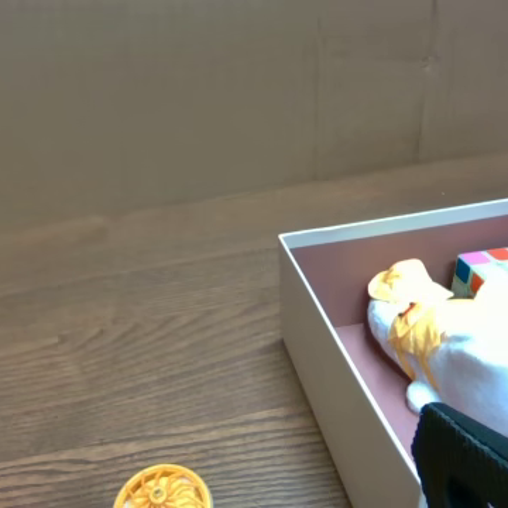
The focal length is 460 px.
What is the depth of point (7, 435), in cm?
31.1
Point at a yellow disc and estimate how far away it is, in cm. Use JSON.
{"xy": [167, 486], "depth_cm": 23.9}
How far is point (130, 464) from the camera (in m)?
0.279
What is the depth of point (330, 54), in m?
0.545
